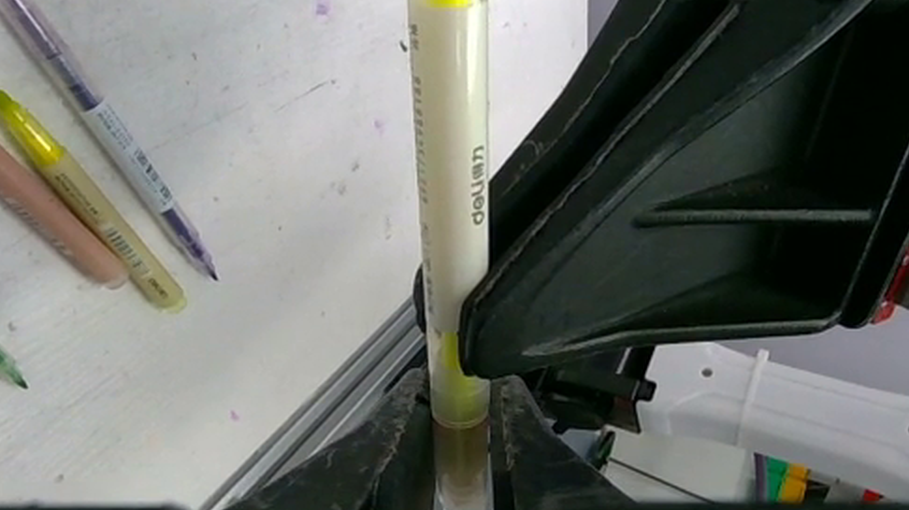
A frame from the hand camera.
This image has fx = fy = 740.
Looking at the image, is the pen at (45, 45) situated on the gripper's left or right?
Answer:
Left.
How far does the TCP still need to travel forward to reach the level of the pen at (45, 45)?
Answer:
126 mm.
